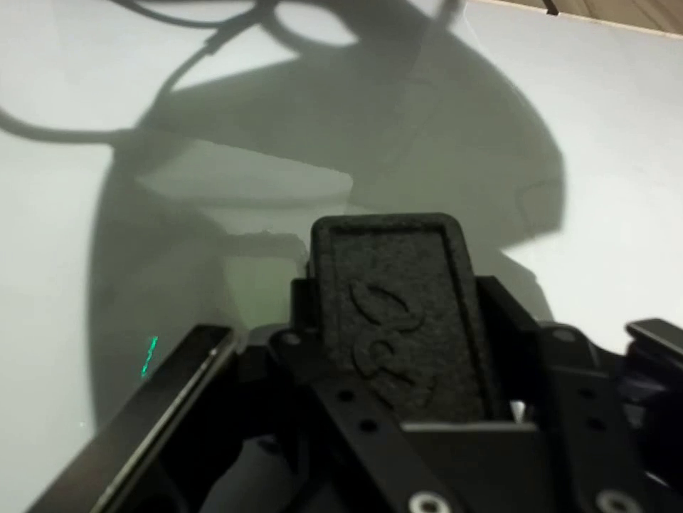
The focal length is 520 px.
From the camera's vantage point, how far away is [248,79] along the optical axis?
0.326 metres

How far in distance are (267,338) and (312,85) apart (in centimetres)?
24.3

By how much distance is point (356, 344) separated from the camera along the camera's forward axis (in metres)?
0.150

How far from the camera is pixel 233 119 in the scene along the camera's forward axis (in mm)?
295

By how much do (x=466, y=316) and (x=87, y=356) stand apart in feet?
0.427

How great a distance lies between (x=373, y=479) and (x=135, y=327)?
5.69 inches

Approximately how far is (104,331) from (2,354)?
34 millimetres

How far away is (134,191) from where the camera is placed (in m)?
0.238

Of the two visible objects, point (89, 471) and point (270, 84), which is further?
point (270, 84)

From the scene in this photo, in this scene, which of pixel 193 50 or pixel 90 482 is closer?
pixel 90 482

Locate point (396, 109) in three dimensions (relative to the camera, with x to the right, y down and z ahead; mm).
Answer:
(35, -96, 342)

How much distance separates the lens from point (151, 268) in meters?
0.211

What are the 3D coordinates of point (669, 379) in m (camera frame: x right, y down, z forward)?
(0.069, 0.026, 0.115)

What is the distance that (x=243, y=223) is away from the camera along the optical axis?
24.2cm

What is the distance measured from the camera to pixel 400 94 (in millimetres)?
356

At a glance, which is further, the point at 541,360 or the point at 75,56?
the point at 75,56

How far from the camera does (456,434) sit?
0.314 feet
